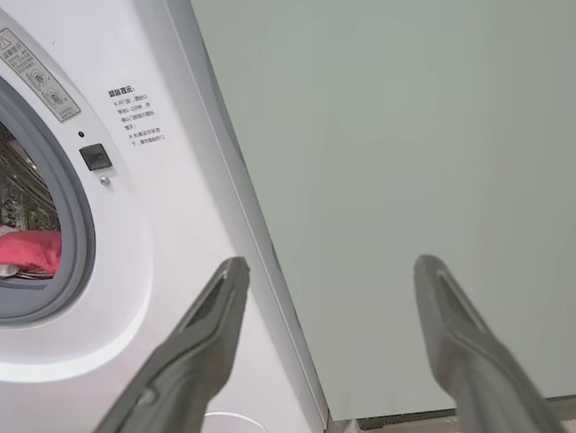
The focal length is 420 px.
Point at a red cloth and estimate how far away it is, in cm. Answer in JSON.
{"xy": [13, 250], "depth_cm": 53.8}
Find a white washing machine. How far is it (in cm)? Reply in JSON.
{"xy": [2, 93], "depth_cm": 35.2}
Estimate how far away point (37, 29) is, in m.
0.307
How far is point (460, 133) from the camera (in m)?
0.351
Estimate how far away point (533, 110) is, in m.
0.339
